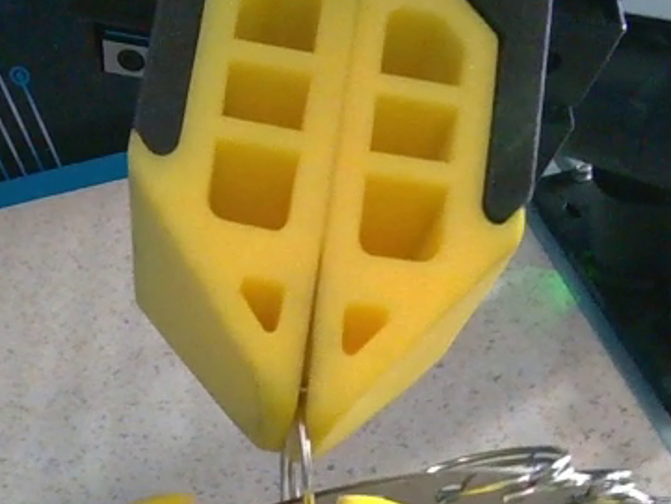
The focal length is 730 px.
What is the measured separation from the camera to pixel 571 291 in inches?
17.08

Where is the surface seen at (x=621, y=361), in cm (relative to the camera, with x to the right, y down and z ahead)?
(14.6, 5.7, 38.9)

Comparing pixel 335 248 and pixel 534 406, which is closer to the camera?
pixel 335 248

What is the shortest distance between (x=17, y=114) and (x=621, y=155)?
526 mm

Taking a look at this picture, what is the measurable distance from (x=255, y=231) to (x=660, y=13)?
0.31 m

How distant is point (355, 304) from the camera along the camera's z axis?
0.282ft

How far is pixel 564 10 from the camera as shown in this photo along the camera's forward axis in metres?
0.13

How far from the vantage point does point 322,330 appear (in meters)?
0.08

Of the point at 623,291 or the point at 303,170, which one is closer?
the point at 303,170

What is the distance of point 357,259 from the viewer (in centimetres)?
8.7

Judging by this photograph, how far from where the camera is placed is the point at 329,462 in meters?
0.36

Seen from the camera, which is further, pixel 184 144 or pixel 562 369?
pixel 562 369

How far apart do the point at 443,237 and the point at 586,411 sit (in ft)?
1.01

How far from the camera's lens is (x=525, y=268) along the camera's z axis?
454 mm

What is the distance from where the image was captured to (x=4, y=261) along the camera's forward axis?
0.56 metres

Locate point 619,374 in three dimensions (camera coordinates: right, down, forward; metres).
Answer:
(0.143, 0.063, 0.383)

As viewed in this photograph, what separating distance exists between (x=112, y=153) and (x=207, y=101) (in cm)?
63.5
